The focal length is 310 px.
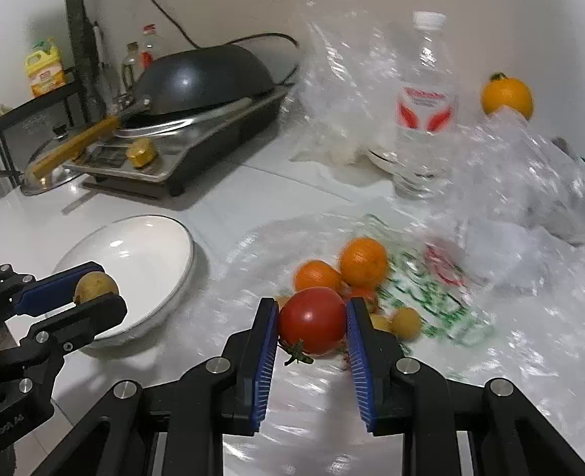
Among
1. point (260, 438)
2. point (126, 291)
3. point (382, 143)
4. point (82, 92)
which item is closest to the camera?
point (260, 438)

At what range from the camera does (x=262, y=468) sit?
6.18 inches

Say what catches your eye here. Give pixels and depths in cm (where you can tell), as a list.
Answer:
- pot (584,197)
- clear plastic bag (493,339)
- plate (148,247): 32.8 cm
- red tomato (312,321): 11.1 cm

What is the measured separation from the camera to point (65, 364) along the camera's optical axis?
8.55 inches

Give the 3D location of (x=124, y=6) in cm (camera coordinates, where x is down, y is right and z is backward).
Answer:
(-73.7, -56.4, -70.1)

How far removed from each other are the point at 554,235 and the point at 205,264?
333 mm

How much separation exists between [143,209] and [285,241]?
260mm

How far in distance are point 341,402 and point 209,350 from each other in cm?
10.6

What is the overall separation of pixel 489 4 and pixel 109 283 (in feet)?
2.19

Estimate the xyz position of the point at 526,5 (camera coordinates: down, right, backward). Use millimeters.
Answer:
(-416, 416, -322)

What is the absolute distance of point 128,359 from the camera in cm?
22.7

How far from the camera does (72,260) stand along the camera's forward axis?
298 mm

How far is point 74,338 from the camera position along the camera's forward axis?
0.369 ft

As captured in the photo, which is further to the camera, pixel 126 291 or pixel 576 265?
pixel 126 291

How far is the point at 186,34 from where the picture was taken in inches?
27.27

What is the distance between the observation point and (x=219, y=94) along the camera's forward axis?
483 millimetres

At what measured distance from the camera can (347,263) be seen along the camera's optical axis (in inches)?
9.78

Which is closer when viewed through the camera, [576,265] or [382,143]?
[576,265]
